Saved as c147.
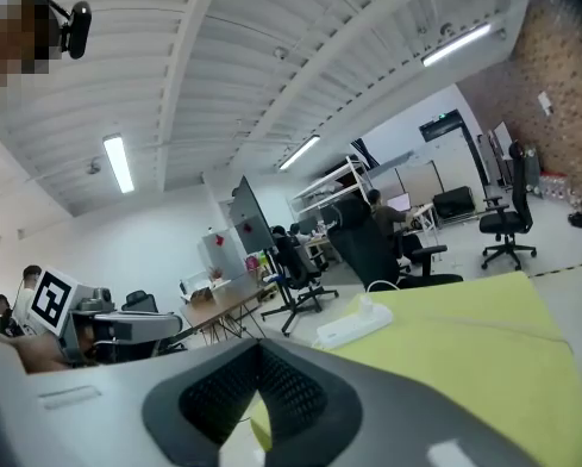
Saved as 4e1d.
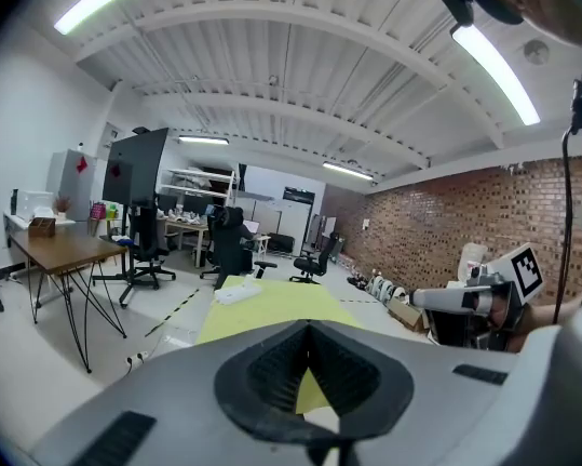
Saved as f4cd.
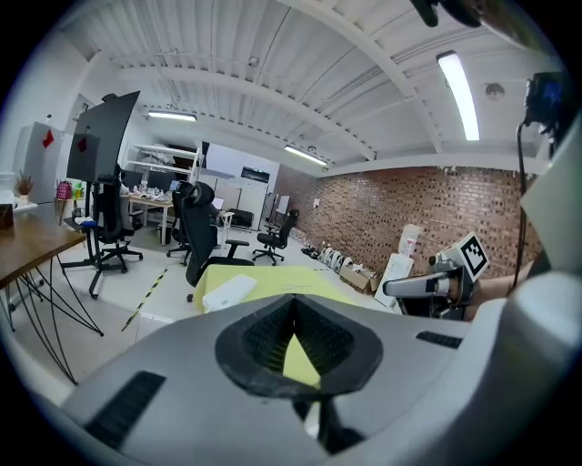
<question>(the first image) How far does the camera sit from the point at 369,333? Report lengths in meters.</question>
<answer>0.441</answer>
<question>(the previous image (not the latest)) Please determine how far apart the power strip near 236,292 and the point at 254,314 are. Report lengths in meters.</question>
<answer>0.138</answer>
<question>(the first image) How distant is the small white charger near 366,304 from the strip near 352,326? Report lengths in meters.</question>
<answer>0.075</answer>
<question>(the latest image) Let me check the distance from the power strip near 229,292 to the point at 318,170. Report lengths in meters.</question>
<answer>4.567</answer>
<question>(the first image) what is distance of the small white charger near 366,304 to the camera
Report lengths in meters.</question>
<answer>0.457</answer>
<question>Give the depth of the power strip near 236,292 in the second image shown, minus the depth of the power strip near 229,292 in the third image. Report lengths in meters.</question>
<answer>0.245</answer>
